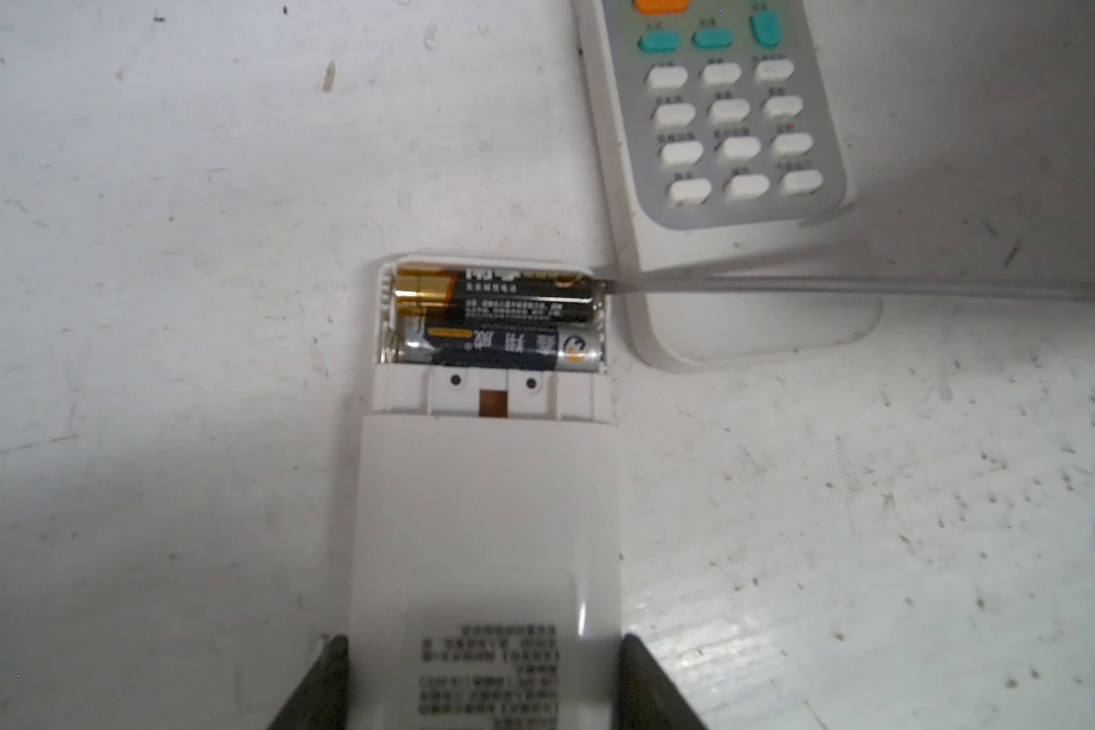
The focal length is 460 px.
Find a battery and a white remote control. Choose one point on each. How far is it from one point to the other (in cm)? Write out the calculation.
Battery: pixel (440, 342), depth: about 9.8 cm
White remote control: pixel (715, 130), depth: about 10.4 cm
Difference across the image: about 7.7 cm
Depth difference = 10.4 - 9.8 = 0.6 cm
Straight-line distance = sqrt(difference across the image^2 + depth difference^2) = sqrt(7.7^2 + 0.6^2) = 7.7 cm
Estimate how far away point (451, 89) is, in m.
0.118
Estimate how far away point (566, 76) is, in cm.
12.0
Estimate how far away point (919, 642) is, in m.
0.106
